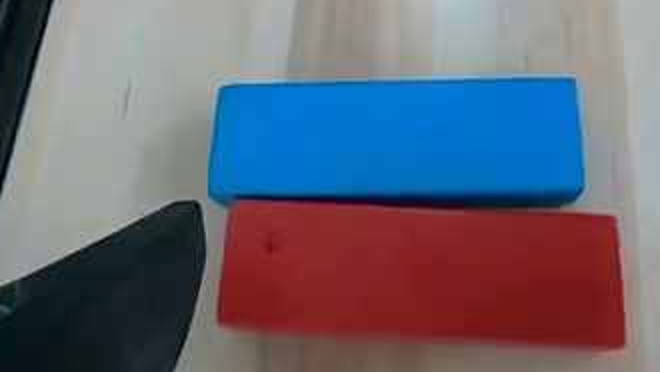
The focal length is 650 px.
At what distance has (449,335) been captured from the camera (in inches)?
4.75

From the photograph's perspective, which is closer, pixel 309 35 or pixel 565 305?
pixel 565 305

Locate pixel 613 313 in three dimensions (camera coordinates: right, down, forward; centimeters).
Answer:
(5.3, 2.4, 11.8)

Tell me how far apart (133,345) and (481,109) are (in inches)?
3.07

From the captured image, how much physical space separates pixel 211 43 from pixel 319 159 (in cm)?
4.8

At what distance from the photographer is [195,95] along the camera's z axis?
155 mm

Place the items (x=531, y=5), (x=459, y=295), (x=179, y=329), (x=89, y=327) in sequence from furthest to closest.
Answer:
(x=531, y=5), (x=459, y=295), (x=179, y=329), (x=89, y=327)

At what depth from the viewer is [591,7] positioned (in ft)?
0.483

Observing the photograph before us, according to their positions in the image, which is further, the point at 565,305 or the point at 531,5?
the point at 531,5

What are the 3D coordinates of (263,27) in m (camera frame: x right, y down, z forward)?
(-0.016, -0.039, 0.158)

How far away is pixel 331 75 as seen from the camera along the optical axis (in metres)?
0.152

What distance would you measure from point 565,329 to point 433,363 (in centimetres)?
2.8

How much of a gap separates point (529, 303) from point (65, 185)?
10.4 centimetres

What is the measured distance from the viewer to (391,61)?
15.1 cm

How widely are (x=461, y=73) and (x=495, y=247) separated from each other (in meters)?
0.045

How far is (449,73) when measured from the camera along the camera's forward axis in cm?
14.8

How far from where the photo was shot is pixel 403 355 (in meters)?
0.133

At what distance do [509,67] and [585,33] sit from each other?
20 millimetres

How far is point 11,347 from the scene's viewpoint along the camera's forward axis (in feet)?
0.215

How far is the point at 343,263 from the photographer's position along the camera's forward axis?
12.7 cm

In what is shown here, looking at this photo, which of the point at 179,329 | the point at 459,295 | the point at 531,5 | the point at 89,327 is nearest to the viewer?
the point at 89,327

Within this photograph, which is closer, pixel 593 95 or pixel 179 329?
pixel 179 329

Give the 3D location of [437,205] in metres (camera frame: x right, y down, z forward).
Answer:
(0.022, 0.004, 0.130)
